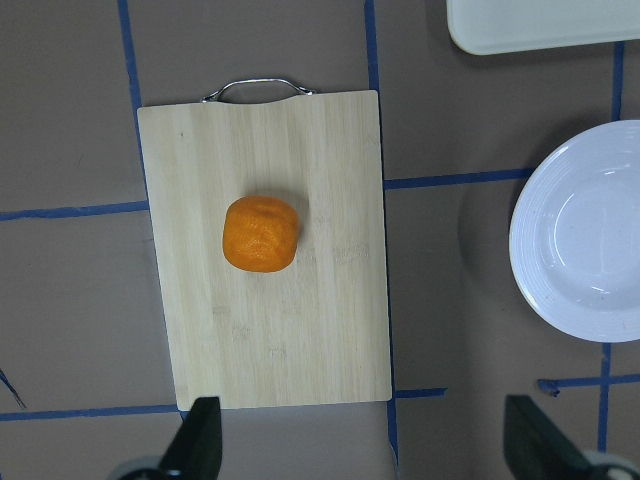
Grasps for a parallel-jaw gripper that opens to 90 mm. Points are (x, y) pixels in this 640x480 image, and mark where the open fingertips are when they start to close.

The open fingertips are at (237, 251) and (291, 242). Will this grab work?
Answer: No

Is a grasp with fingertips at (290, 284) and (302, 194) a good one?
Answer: No

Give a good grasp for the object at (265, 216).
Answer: [[216, 230], [308, 235]]

